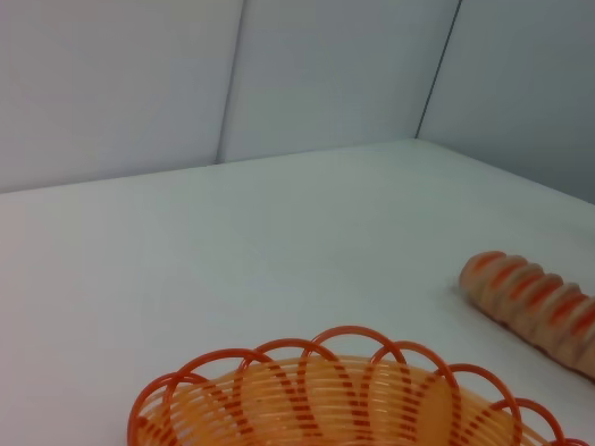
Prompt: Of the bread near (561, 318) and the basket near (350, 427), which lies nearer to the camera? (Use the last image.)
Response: That's the basket.

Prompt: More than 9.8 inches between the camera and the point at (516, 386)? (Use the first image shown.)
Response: Yes.

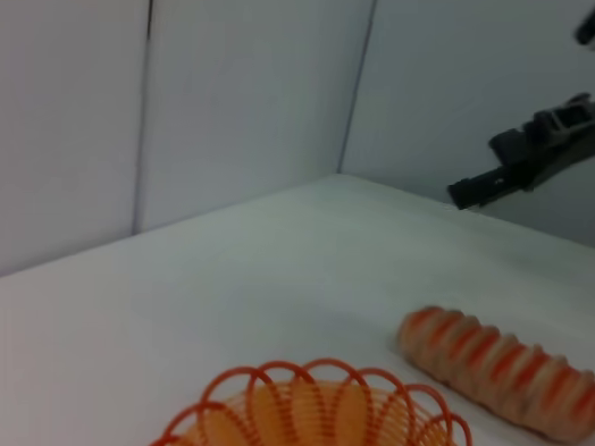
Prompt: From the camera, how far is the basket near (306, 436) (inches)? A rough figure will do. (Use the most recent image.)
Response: The basket near (306, 436) sits about 14 inches away.

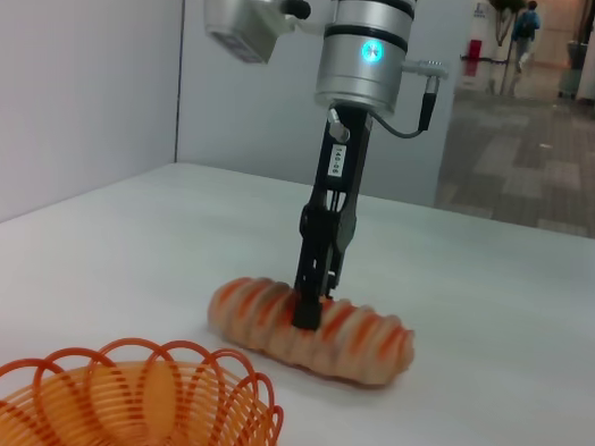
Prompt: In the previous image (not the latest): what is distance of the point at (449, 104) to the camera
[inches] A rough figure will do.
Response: It's about 35 inches away.

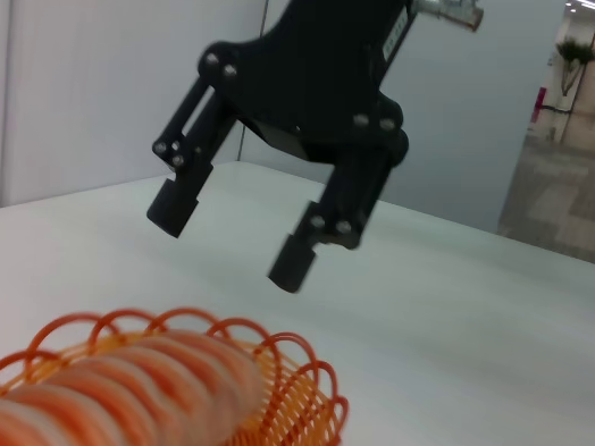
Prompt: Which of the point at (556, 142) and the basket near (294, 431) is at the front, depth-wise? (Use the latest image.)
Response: The basket near (294, 431), I think.

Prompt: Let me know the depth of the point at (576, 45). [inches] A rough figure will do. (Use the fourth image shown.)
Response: Somewhere near 169 inches.

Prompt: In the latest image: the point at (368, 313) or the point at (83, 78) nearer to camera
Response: It looks like the point at (368, 313) is nearer.

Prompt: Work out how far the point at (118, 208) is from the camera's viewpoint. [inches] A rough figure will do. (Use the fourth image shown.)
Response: 25 inches from the camera.

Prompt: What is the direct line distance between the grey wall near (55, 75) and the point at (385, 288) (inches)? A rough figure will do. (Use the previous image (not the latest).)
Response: approx 15 inches

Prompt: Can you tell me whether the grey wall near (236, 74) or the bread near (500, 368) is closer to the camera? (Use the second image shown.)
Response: Should be the bread.

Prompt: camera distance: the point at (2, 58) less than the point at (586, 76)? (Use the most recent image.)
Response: Yes.

